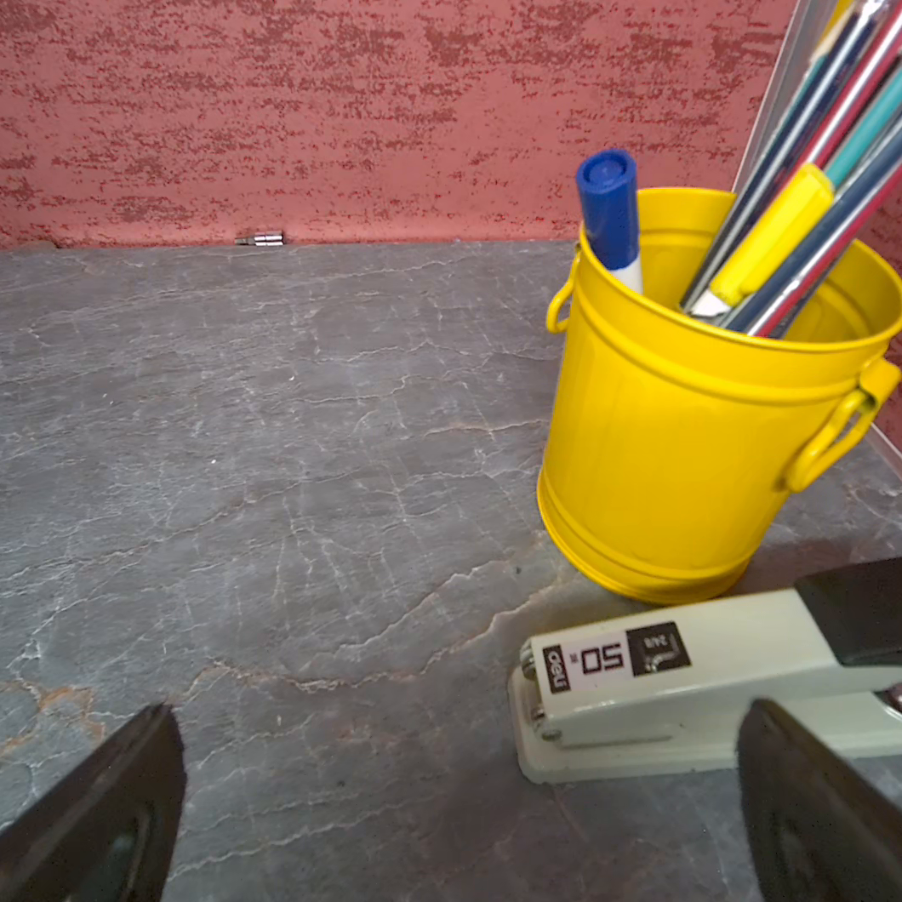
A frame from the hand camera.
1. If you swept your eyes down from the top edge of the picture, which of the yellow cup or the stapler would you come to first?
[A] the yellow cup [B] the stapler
A
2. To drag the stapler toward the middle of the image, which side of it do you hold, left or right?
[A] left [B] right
A
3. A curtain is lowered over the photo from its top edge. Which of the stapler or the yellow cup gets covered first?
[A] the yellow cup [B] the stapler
A
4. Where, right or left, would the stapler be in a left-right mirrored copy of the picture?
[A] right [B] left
B
